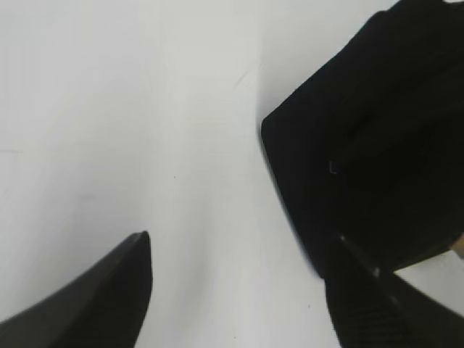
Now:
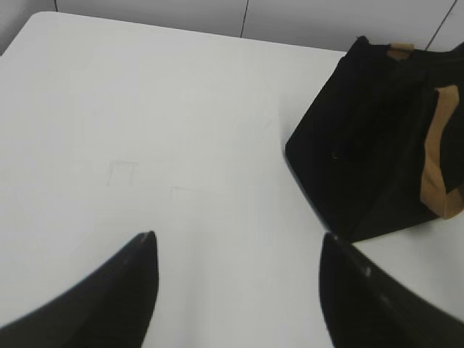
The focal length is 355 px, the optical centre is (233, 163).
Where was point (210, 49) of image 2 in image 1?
out of view
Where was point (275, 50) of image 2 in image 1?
out of view
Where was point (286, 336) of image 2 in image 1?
out of view
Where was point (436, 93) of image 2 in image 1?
out of view
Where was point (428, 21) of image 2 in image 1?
out of view
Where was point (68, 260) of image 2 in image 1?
out of view
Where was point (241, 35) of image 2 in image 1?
out of view
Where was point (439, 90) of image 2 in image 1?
out of view
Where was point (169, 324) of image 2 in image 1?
out of view
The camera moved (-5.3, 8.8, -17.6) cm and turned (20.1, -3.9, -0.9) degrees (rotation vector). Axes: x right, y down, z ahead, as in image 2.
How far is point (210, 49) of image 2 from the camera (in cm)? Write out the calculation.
Same point in image 1: out of view, so can't triangulate
Depth by eye ≈ 69.3 cm
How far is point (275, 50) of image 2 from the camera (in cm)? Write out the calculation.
Same point in image 1: out of view, so can't triangulate
Depth by eye ≈ 72.9 cm
